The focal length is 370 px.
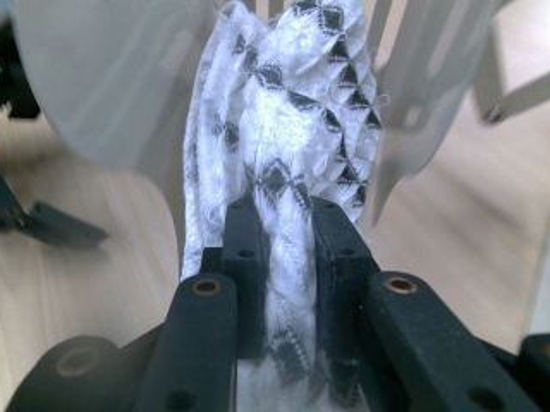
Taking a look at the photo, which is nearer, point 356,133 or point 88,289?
point 356,133

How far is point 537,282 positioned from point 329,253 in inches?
7.10

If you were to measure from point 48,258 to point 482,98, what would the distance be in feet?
0.817

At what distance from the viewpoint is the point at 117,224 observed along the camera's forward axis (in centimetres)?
21.6

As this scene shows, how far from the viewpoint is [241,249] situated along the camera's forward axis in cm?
7.9

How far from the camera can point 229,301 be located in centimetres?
6.5

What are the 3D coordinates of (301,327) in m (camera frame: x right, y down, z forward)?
(0.006, 0.026, 0.081)

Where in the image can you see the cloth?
(287, 129)

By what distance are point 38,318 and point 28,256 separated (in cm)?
4.0

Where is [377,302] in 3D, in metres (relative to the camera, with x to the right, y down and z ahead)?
(0.018, 0.017, 0.067)

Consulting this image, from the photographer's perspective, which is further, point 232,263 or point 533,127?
point 533,127

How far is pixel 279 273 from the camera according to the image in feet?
0.277

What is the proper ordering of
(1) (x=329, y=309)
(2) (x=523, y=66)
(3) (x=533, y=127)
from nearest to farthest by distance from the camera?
(1) (x=329, y=309) → (3) (x=533, y=127) → (2) (x=523, y=66)

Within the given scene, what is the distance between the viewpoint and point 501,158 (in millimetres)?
252

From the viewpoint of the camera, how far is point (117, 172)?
238mm

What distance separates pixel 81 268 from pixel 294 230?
16.0cm

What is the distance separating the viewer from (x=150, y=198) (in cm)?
22.7

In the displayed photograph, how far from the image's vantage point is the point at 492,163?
249 millimetres
